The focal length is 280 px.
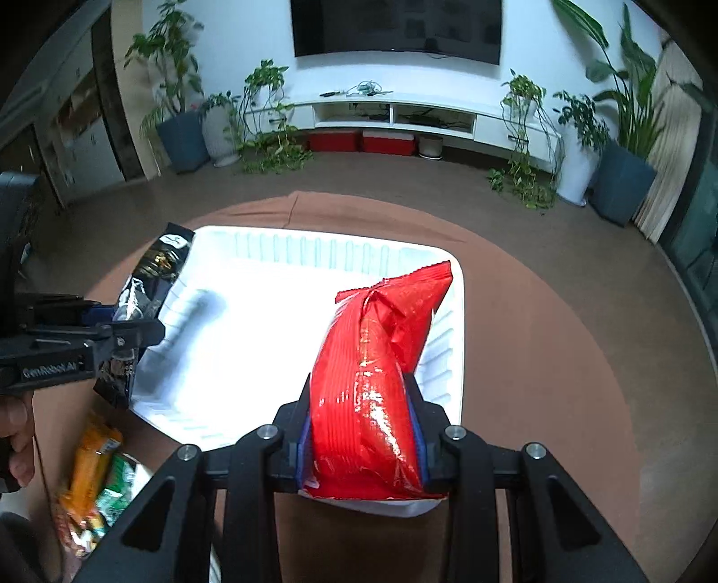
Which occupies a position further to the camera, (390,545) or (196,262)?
(196,262)

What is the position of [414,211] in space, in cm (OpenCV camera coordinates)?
(6.7, -12.0, 31.2)

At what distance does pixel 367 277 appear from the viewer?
0.240m

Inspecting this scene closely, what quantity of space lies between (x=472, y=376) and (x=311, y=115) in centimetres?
187.6

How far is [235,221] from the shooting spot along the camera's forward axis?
0.317 meters

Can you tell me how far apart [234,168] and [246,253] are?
6.439ft

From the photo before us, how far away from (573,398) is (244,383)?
0.247 metres

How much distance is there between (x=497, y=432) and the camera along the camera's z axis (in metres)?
0.149

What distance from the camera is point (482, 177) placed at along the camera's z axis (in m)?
1.447

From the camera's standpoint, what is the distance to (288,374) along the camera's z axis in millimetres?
184

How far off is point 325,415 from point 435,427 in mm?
34

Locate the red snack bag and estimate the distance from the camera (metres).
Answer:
(377,367), 0.088 metres

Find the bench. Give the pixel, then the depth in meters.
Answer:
(538, 358), 0.181 meters

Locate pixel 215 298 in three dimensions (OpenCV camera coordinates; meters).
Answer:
(-0.134, -0.012, 0.233)

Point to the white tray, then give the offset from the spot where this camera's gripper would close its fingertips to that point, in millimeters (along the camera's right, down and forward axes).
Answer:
(215, 250), offset (-150, -99, 123)

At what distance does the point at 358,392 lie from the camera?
3.22 inches

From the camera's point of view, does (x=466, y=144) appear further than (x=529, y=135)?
Yes

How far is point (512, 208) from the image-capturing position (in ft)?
4.027

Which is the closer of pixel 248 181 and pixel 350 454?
pixel 350 454

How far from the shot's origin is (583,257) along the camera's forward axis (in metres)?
1.003
